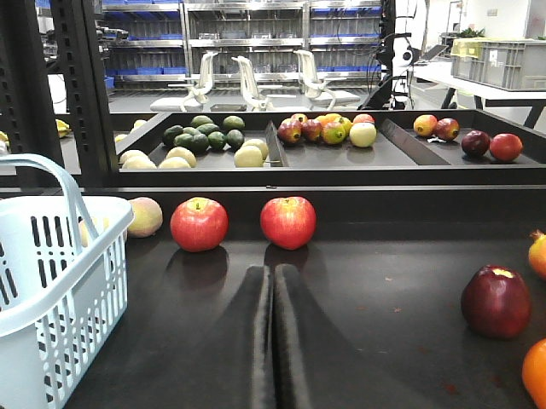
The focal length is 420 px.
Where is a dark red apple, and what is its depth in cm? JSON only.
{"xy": [496, 298], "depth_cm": 49.1}
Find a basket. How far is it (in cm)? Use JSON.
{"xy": [63, 289], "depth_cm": 37.8}
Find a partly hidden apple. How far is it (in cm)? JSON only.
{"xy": [505, 146], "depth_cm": 113.6}
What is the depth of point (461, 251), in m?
0.725
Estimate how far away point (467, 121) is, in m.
1.559
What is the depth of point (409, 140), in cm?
127.8
